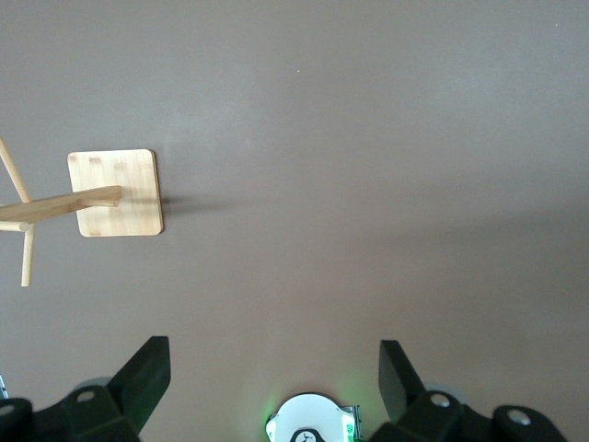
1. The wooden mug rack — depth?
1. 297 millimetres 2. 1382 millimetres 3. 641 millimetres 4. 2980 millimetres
3.
